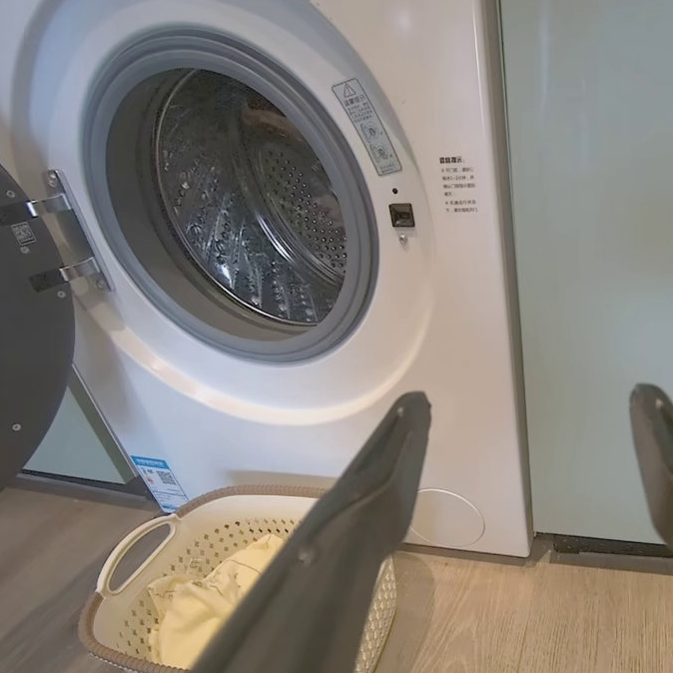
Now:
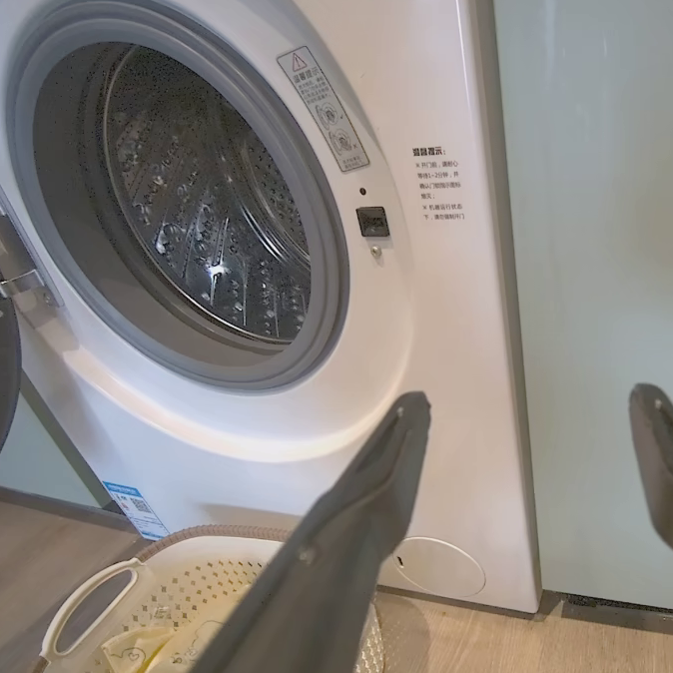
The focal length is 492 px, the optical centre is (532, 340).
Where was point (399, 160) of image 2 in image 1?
[428, 166]
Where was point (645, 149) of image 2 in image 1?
[614, 159]
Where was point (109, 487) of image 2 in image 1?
[136, 462]
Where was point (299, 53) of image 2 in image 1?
[350, 83]
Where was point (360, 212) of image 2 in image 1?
[392, 207]
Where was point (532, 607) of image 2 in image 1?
[524, 553]
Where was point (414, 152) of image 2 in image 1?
[440, 160]
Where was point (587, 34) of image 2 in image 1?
[571, 77]
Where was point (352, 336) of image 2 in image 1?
[378, 311]
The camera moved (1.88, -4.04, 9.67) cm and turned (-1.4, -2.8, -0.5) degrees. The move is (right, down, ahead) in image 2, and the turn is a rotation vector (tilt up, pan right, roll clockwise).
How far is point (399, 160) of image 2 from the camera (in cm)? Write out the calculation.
Match in image 1: (428, 166)
Lens distortion: small
With the camera's turn undone = (428, 166) rotated by (1.4, 2.8, 0.5) degrees = (454, 153)
Shift in x = 454 - 399 = 55 px
Pixels from centre = 454 - 532 = -78 px
Depth = (focal length × move right - pixels from centre × move ahead) / shift = (492 × 1.88 - (-78) × 9.67) / 55 = (924.96 - (-754.26)) / 55 = 1679.22 / 55 = 30.5 cm
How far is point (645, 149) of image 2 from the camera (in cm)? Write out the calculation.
Match in image 1: (614, 159)
Lens distortion: small
With the camera's turn undone = (614, 159) rotated by (1.4, 2.8, 0.5) degrees = (641, 144)
Shift in y = 144 - 149 = -5 px, too small to triangulate
Depth by eye ≈ 28.3 cm
